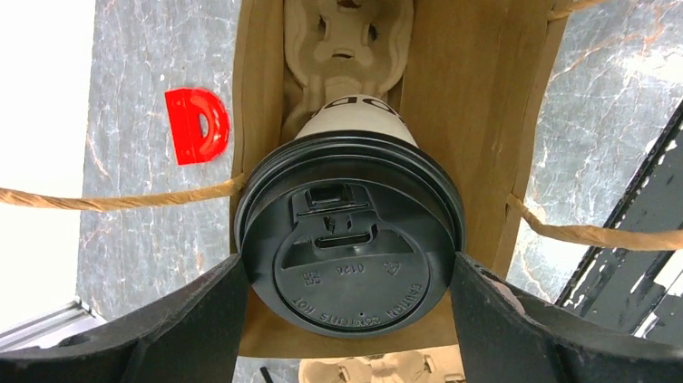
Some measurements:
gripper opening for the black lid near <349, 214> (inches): 3
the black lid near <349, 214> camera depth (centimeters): 13
